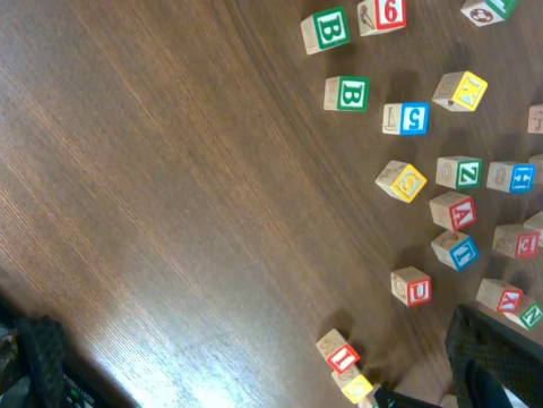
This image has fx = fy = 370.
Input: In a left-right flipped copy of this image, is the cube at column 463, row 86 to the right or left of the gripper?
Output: Left
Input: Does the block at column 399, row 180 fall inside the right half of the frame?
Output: Yes
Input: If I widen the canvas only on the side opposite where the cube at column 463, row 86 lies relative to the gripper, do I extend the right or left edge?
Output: Left
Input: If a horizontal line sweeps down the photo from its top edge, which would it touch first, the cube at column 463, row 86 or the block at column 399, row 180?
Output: The cube
